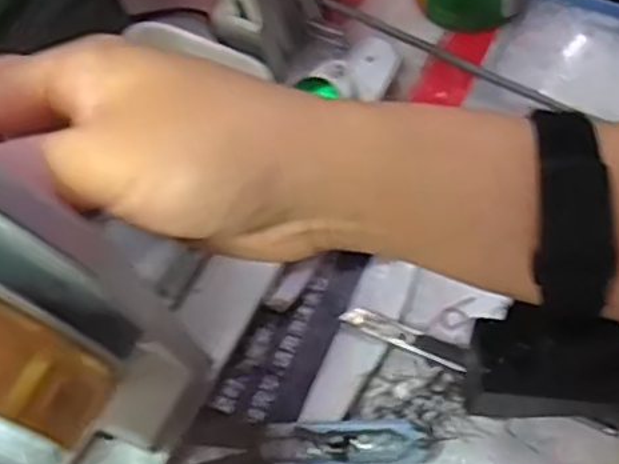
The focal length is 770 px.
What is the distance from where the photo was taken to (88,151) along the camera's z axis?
22.7 centimetres

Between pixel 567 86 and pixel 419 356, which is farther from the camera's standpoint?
pixel 567 86

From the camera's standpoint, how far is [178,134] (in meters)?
0.225

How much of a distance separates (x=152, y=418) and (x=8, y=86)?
0.141 metres

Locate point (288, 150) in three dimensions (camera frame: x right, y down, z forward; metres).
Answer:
(-0.005, -0.024, 0.230)

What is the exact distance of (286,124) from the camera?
22.9 cm

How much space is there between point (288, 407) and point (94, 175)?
160 mm

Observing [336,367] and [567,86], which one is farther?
[567,86]

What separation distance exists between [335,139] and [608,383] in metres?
0.135

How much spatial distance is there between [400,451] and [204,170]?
0.172 metres

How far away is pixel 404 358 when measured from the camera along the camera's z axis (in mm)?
353

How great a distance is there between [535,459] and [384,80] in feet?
0.675

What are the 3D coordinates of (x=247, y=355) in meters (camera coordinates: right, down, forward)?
(-0.026, 0.056, 0.365)

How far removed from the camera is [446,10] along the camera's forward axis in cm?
42.3

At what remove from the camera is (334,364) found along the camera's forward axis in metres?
0.354

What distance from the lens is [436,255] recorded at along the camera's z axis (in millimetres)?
250

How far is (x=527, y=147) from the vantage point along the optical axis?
0.778 ft

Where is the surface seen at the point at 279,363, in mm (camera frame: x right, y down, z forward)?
(-11, 60, 360)

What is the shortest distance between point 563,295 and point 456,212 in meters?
0.053

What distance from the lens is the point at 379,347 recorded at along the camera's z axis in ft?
1.156
